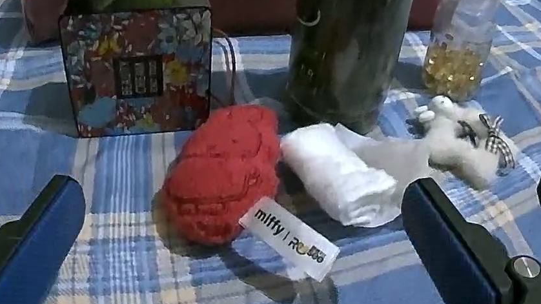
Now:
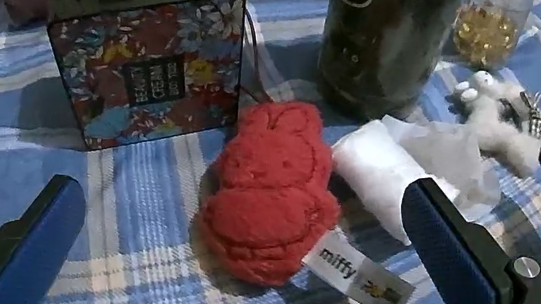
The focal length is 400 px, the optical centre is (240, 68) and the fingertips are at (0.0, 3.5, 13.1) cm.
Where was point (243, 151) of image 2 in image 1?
[203, 133]
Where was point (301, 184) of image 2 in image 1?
[246, 157]
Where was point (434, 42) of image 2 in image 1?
[384, 62]
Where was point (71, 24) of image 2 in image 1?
[76, 18]
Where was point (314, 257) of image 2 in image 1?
[250, 217]
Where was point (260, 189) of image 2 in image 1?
[210, 157]
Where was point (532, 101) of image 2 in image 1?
[491, 122]
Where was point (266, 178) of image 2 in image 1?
[216, 150]
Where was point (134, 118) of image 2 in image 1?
[120, 110]
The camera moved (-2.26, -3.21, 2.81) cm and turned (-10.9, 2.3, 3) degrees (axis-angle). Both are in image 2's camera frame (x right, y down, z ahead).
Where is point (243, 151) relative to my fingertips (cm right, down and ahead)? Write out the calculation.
In image 1: (203, 133)
Lens distortion: small
With the camera's turn undone = (203, 133) rotated by (10.9, -2.3, -3) degrees = (189, 59)
Parallax in y = 59 - 151 = -92 px
Pixels from centre = 59 - 68 = -9 px
Depth = (focal length · move down - pixels from centre · move ahead) / parallax = (400 · (-3.21) - (-9) · 2.81) / (-92) = (-1284 - (-25.29)) / (-92) = -1258.71 / (-92) = 13.7 cm
Right of the camera = (x - centre x) · depth / focal length = (243 - 240) · 13.7 / 400 = 0.1 cm
Down from the camera = (y - centre y) · depth / focal length = (151 - 68) · 13.7 / 400 = 2.8 cm
Offset = (right, down, depth) - fingertips = (0.1, 2.8, 13.7) - (0.0, 3.5, 13.1) = (0.1, -0.7, 0.6) cm
Is that point where the fingertips would close? maybe
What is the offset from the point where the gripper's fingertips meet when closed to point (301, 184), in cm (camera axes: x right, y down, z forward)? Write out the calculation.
In image 1: (246, 157)
Lens distortion: small
With the camera's turn undone = (246, 157) rotated by (10.9, -2.3, -3) degrees = (233, 79)
Parallax in y = 79 - 184 = -105 px
Pixels from centre = 79 - 68 = 11 px
Depth = (focal length · move down - pixels from centre · move ahead) / parallax = (400 · (-3.21) - 11 · 2.81) / (-105) = (-1284 - 30.91) / (-105) = -1314.91 / (-105) = 12.5 cm
Right of the camera ≈ 2.0 cm
Down from the camera ≈ 3.8 cm
Offset = (right, down, depth) - fingertips = (2.0, 3.8, 12.5) - (0.0, 3.5, 13.1) = (2.0, 0.3, -0.6) cm
Is that point where the fingertips would close? maybe
